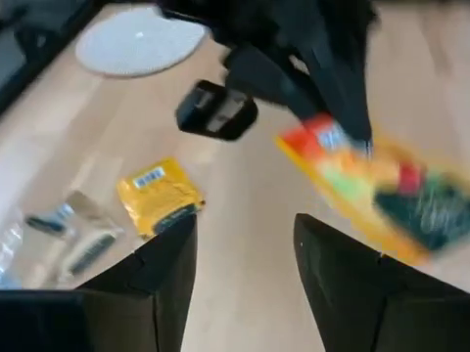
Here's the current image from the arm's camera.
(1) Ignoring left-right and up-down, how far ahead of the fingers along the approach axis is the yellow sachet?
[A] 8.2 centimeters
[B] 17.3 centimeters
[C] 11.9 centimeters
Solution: [B] 17.3 centimeters
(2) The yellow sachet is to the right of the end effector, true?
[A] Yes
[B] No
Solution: [B] No
